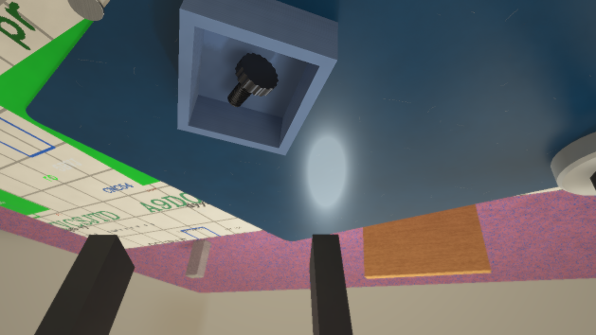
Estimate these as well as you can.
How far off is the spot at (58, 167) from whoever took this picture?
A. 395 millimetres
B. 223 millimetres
A.
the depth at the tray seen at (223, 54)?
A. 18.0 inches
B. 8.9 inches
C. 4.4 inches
B.
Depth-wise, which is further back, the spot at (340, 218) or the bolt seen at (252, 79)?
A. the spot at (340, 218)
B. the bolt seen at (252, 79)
A.
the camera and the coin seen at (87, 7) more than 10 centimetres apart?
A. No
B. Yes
B.
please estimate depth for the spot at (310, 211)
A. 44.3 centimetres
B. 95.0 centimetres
A.
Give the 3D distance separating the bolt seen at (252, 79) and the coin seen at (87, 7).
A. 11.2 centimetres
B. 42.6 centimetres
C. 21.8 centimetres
A.
